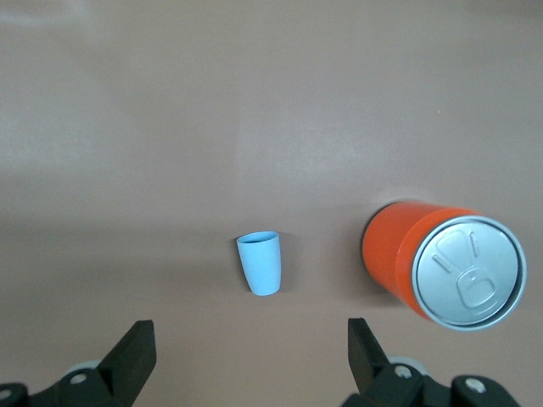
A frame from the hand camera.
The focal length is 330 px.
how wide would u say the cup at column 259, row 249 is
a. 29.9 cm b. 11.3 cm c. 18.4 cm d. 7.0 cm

d

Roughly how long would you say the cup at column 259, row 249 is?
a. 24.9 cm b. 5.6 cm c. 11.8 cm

c

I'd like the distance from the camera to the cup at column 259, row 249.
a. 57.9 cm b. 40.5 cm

a

